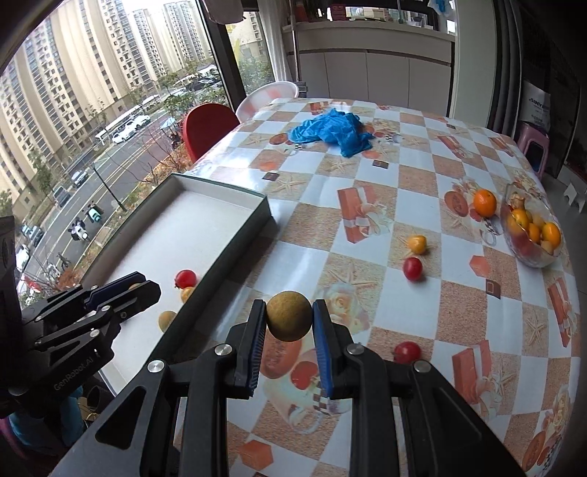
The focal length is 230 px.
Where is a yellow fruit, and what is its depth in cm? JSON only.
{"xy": [417, 244], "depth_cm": 21.1}
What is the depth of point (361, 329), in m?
0.187
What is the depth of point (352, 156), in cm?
34.0
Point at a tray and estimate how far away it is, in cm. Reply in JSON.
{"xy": [206, 206], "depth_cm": 32.2}
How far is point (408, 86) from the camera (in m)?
1.027
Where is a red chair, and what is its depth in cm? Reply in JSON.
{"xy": [209, 127], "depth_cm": 87.1}
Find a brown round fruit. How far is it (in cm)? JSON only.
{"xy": [289, 316], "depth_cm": 10.6}
